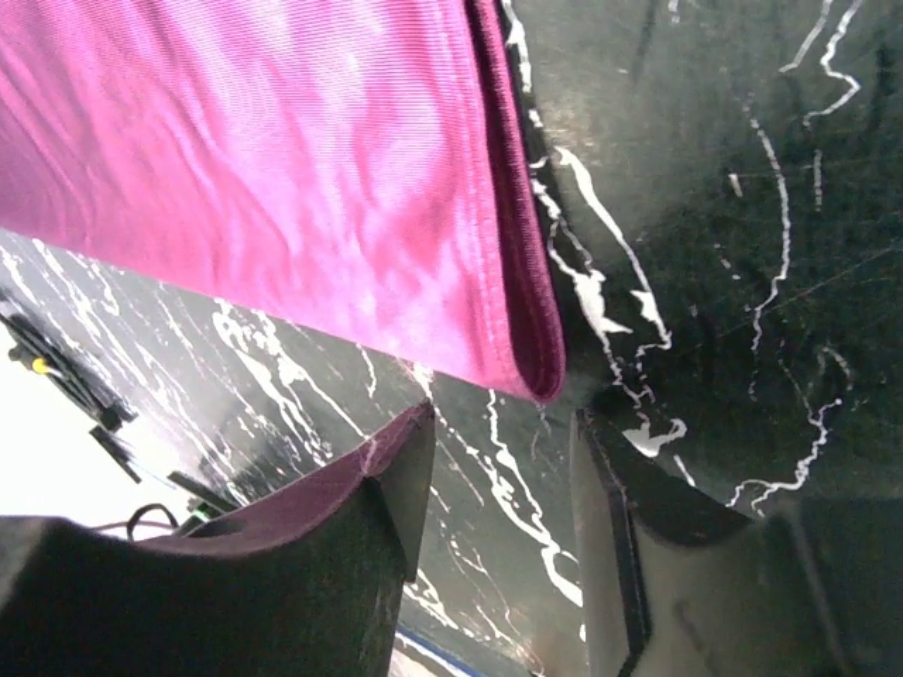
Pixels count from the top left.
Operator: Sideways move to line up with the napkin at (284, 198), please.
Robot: 5.8 cm to the left, more or less.
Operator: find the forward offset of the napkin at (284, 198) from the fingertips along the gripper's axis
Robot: 5.5 cm more.
